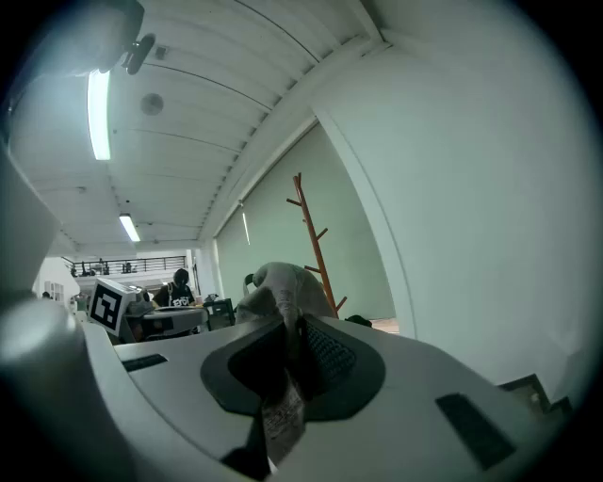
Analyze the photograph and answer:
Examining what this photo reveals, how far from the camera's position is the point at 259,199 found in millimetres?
1969

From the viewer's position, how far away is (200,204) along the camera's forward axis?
2.474m

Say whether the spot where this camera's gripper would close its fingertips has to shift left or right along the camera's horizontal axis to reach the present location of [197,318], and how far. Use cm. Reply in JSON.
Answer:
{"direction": "left", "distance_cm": 15.3}

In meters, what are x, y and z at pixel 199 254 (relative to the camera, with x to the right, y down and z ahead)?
(-2.867, 0.379, 3.539)

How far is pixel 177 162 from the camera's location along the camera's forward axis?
1444mm

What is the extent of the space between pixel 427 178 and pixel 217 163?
7.840 feet

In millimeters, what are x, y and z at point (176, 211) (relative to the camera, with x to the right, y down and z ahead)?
(-2536, -617, 2346)

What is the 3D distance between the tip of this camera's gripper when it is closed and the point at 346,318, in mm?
1281

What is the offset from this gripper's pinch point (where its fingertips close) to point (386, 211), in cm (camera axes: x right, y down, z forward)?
(50.7, -22.7, 63.2)

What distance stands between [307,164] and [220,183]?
5.451 feet

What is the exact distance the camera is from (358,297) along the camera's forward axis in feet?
3.539

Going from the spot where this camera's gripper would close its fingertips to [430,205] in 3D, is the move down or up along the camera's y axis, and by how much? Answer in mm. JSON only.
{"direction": "up", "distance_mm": 241}

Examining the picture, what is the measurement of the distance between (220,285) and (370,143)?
12.180ft

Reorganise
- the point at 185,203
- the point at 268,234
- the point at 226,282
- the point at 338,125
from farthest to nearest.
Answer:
1. the point at 226,282
2. the point at 185,203
3. the point at 268,234
4. the point at 338,125

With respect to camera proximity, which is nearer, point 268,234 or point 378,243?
point 378,243

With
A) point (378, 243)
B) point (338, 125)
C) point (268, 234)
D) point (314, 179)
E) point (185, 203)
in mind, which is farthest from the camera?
point (185, 203)

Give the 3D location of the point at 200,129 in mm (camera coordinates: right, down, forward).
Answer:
(-1156, -1297, 1182)

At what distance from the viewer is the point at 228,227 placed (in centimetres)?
268.2

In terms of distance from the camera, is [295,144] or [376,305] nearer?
[376,305]

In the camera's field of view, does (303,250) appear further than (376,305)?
Yes

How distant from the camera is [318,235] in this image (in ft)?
2.562

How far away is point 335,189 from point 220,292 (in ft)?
10.814

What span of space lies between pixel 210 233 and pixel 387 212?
3.655 metres

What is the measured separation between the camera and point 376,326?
38.69 inches

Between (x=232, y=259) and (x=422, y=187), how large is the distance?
2863 mm

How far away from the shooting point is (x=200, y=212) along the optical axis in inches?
106.13

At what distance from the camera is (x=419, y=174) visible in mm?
603
